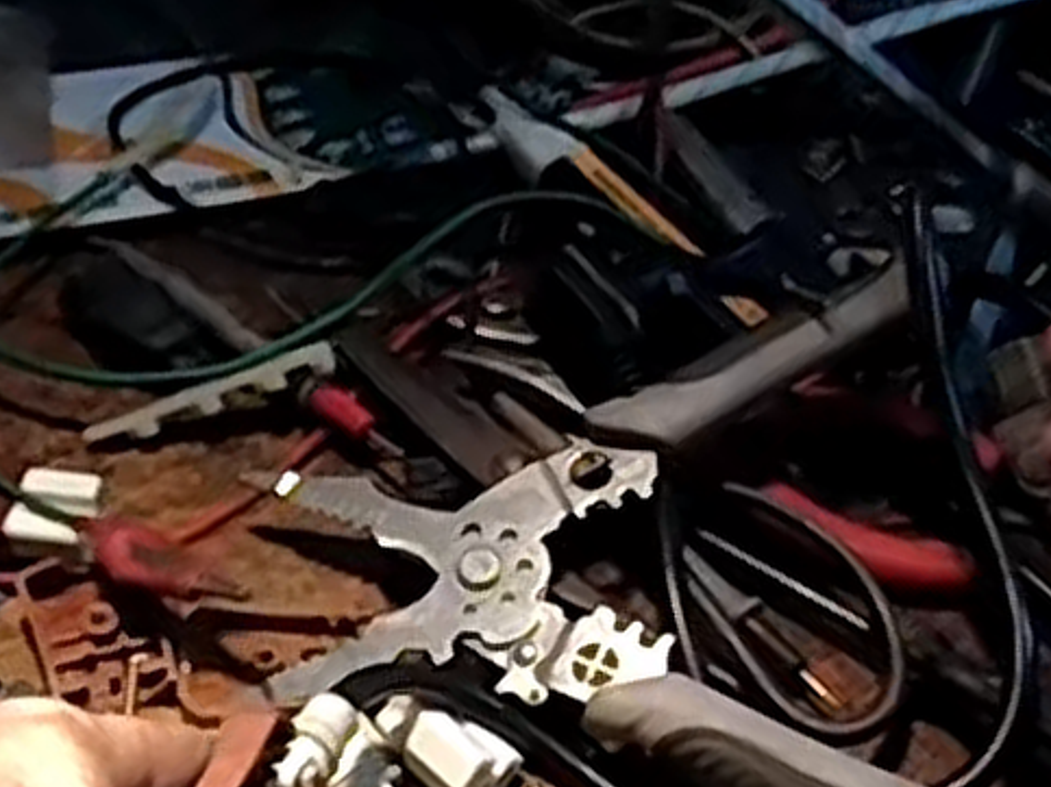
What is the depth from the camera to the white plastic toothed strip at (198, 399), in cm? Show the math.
Edge pixels: (86, 445), (334, 355)
Actual size parallel to the image plane ≈ 6.9 cm
Size in pixels = √((334 - 86)² + (445 - 355)²) = 264 px
Focal length ≈ 1570 px
Distance = focal length × actual size / size in pixels = 1570 × 6.9 / 264 = 41.0 cm
